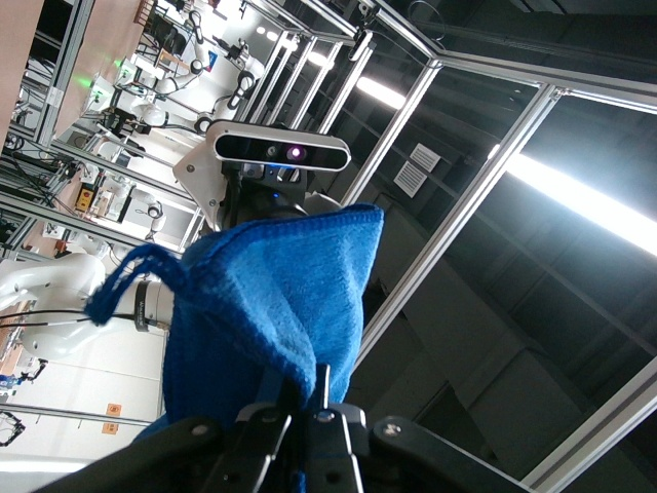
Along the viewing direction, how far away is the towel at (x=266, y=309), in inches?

Looking through the camera, the towel at (x=266, y=309) is about 4.9 inches away.

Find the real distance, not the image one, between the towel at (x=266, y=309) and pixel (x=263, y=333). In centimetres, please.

Pixel (x=263, y=333) lies at a distance from the towel at (x=266, y=309) of about 0.9 centimetres.

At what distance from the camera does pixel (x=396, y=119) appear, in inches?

In this image, the depth of pixel (x=396, y=119) is roughly 58.5 inches.

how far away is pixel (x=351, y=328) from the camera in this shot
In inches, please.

The depth of pixel (x=351, y=328) is 6.1 inches.

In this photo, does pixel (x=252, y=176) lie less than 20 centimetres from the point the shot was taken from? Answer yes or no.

no

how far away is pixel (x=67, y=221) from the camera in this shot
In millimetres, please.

Pixel (x=67, y=221) has a depth from the camera of 1628 millimetres.

